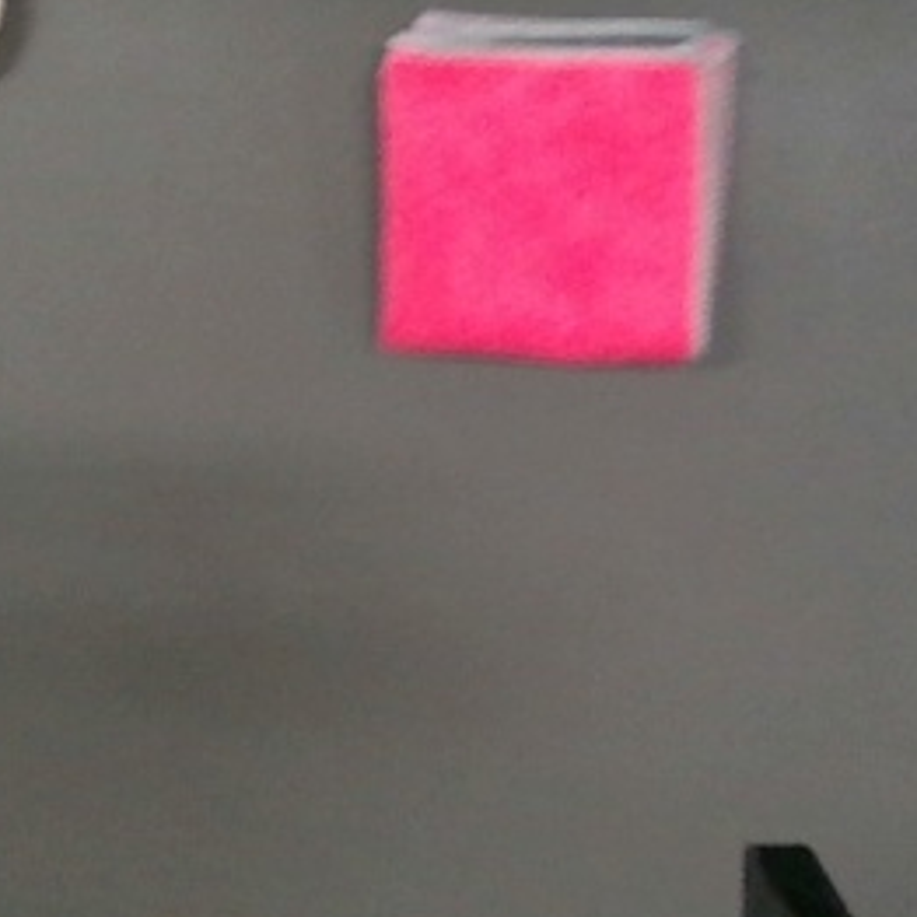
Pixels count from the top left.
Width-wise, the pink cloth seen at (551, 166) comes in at 12 cm.
